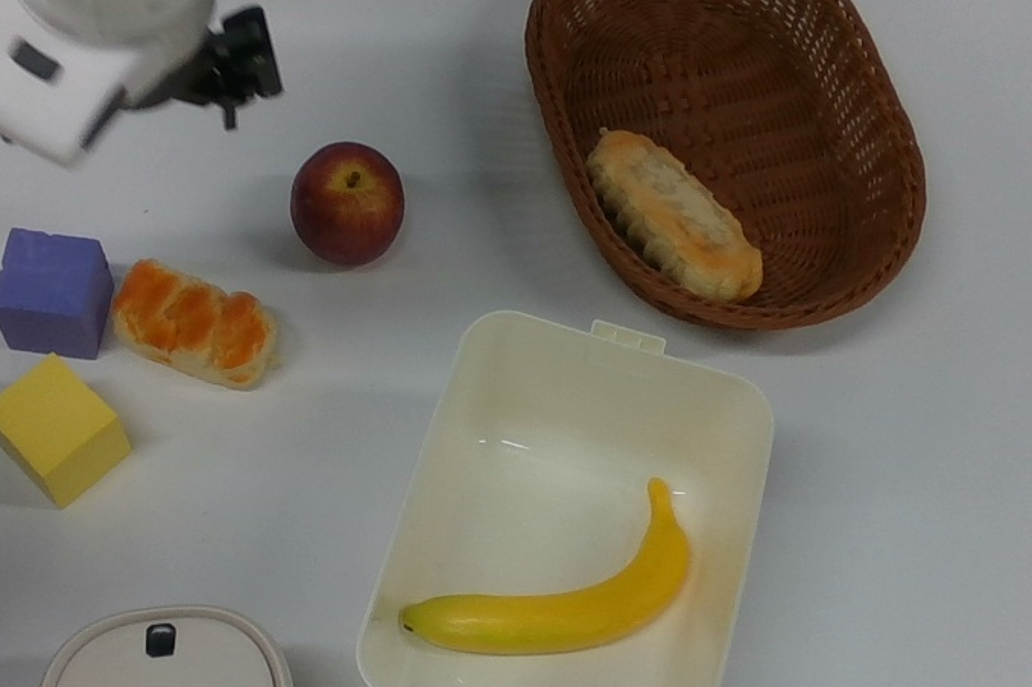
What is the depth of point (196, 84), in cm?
72.7
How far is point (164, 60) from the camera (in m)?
0.601
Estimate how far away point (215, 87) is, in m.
0.721
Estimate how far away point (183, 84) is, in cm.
65.7
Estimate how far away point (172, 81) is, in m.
0.645
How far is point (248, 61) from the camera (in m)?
0.694
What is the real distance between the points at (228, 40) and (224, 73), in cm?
5.4
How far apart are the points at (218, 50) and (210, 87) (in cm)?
2.9
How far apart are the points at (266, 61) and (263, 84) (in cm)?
3.0
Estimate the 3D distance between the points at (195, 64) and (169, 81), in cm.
2.0
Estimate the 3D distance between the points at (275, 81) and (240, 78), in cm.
2.3
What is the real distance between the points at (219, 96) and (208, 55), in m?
0.038
